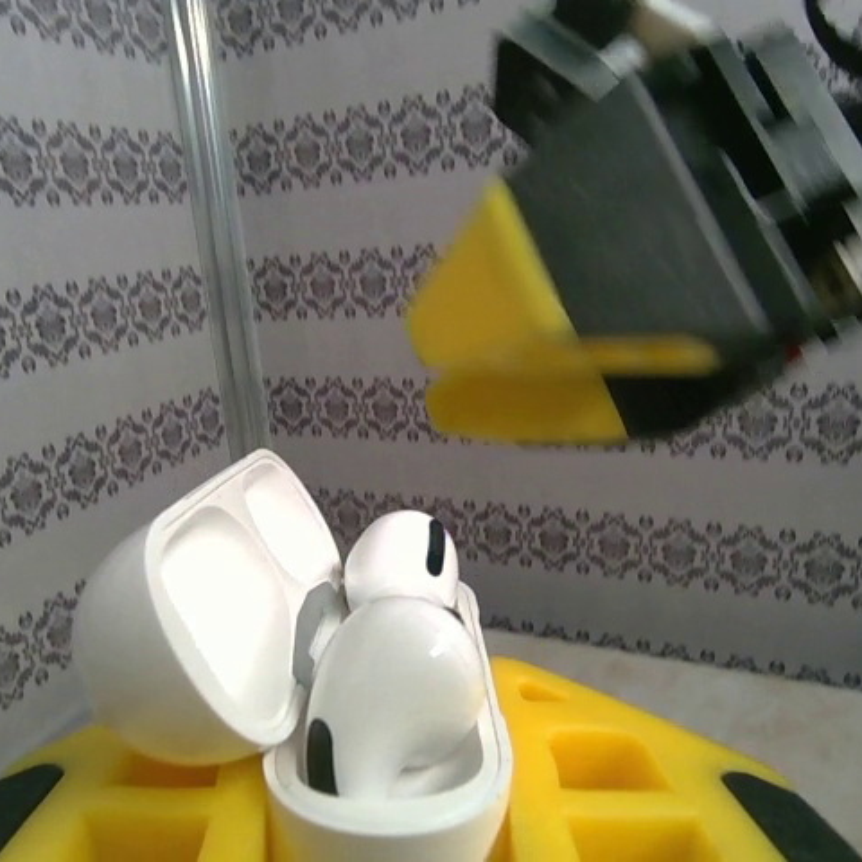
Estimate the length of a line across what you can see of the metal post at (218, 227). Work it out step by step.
Physical size ≈ 4.8 cm
Opposite edges: (197, 231), (242, 224)
Size in the image = √((242 - 197)² + (231 - 224)²) = 46 px
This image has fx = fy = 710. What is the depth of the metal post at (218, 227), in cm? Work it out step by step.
Distance from the camera = focal length · physical size / size in the image = 710 · 4.8 / 46 = 74.1 cm
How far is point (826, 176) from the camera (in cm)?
14.0
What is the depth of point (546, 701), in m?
0.074
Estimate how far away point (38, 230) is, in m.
0.597
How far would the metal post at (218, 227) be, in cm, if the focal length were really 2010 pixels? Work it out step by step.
Distance from the camera = focal length · physical size / size in the image = 2010 · 4.8 / 46 = 209.7 cm
